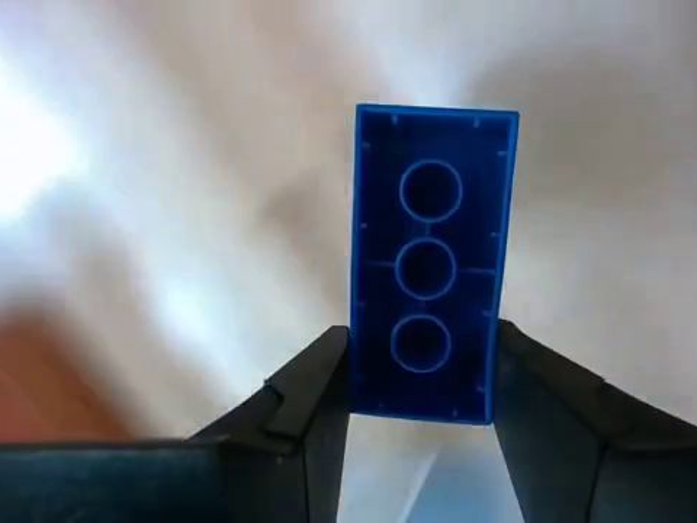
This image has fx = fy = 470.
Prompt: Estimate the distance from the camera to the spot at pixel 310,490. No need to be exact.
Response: Roughly 7 centimetres

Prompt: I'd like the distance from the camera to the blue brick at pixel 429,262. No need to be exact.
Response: Roughly 9 centimetres

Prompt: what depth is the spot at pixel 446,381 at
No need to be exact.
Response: Roughly 10 centimetres

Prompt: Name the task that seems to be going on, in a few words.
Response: Picking up or moving a toy brick.

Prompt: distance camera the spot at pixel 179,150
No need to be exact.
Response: Roughly 21 centimetres

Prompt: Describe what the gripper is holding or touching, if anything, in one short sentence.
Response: The gripper is holding a blue toy brick with its hollow underside facing the camera.

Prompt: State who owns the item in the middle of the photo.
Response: Can't tell from the photo.

